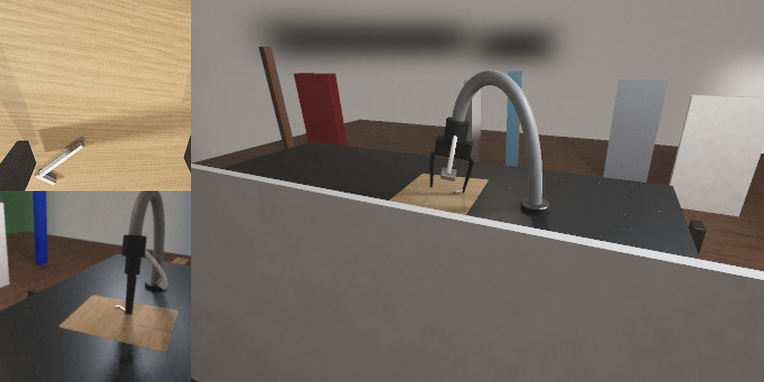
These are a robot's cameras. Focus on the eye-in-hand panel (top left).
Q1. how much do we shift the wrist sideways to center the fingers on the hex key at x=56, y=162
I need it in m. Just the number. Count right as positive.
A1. -0.042

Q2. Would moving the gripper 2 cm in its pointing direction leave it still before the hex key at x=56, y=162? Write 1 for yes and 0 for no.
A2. 0

